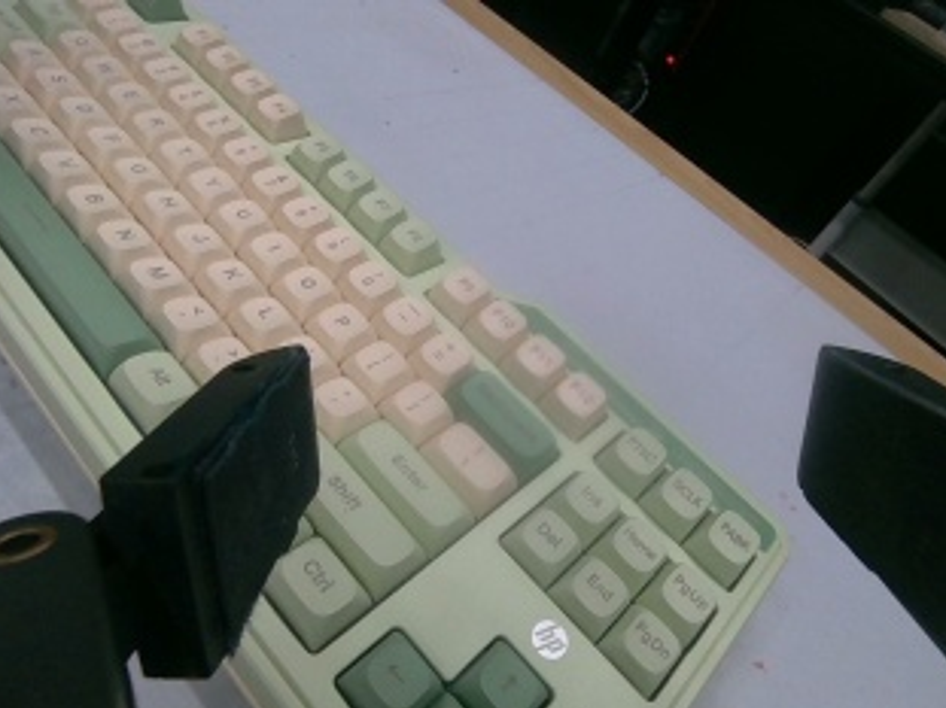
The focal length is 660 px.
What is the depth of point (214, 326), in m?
0.19
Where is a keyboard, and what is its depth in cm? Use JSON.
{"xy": [527, 569], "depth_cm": 18.2}
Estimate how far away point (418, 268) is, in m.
0.24
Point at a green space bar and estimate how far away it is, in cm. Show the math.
Location: (107, 329)
Edge pixels: (10, 257), (61, 219)
Span in pixels = sqrt((61 - 10)**2 + (257 - 219)**2) = 64 px
True span ~ 1.8 cm
Distance = focal length * true span / span in pixels = 660 * 1.8 / 64 = 18.6 cm
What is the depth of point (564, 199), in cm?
38.3
